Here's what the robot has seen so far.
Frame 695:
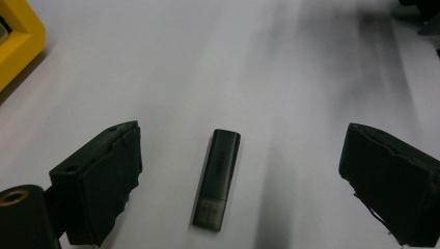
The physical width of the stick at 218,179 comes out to 1.7cm.
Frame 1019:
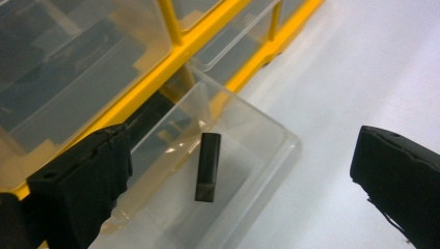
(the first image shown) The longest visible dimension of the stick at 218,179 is 5.9cm.
